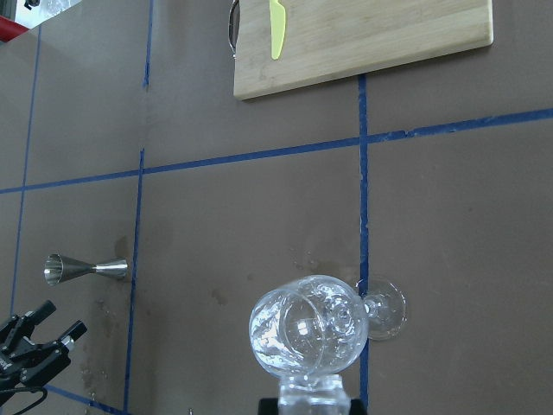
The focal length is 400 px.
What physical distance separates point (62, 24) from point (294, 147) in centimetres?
71.1

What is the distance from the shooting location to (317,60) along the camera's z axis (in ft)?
1.660

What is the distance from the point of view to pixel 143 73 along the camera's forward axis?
2.358ft

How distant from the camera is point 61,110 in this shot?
0.856 metres

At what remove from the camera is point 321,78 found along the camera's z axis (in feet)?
1.657

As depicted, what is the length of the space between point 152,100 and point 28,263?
0.471m

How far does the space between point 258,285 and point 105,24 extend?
0.633 meters

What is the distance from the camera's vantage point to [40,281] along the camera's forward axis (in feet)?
2.704

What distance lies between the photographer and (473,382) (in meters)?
0.385

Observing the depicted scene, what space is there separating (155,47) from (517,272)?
654mm

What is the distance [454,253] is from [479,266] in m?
0.026

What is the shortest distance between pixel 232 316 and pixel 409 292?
243mm

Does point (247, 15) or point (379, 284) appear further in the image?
point (247, 15)

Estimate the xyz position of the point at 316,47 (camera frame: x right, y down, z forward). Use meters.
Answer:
(0.050, -0.202, 0.509)

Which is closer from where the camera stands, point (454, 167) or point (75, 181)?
point (454, 167)

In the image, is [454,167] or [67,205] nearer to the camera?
[454,167]

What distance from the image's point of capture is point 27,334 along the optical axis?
0.613 m

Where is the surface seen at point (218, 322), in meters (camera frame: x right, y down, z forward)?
(-0.083, 0.163, 0.561)

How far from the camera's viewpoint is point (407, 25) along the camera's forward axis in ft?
1.473

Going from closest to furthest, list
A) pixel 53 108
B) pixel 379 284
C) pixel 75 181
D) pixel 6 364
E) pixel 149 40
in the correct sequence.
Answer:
1. pixel 379 284
2. pixel 6 364
3. pixel 149 40
4. pixel 75 181
5. pixel 53 108

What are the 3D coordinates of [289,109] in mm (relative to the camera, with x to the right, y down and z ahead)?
(17, -131, 540)

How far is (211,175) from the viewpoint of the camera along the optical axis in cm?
60.2

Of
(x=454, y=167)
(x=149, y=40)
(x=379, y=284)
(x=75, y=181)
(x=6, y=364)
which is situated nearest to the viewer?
(x=454, y=167)
